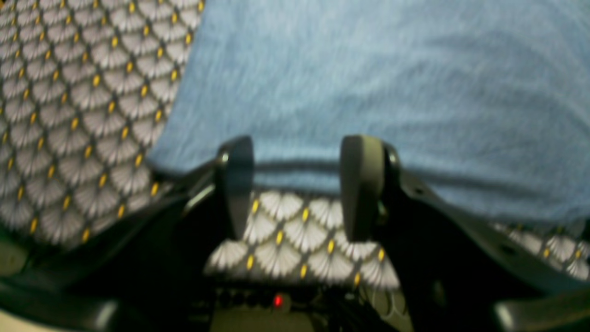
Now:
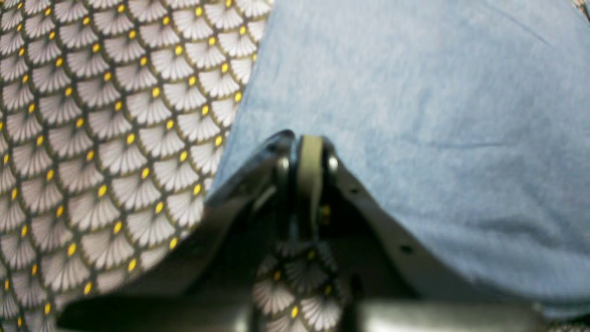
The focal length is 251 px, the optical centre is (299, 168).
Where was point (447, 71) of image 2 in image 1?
out of view
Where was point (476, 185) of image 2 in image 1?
[418, 20]
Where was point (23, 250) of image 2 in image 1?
[53, 89]
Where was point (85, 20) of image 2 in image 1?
out of view
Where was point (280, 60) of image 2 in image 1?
out of view
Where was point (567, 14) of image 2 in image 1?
out of view
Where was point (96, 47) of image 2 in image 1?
out of view
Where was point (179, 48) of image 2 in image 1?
out of view
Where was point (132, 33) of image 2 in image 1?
out of view
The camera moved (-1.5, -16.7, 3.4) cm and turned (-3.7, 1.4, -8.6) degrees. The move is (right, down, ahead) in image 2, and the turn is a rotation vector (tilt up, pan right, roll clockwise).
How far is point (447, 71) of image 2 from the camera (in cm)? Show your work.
Match in image 1: out of view, so can't triangulate
Estimated depth ≈ 24.1 cm
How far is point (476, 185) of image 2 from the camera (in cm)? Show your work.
Match in image 1: (418, 20)
Lens distortion: small
Corrected for the turn = (418, 20) rotated by (3.7, -1.4, 8.6) degrees = (437, 19)
Disparity in y = 19 - 185 = -166 px
Pixels from centre = 19 - 168 = -149 px
Depth = (focal length * move down - pixels from centre * move ahead) / disparity = (251 * (-16.7) - (-149) * 3.4) / (-166) = (-4191.7 - (-506.6)) / (-166) = -3685.1 / (-166) = 22.2 cm
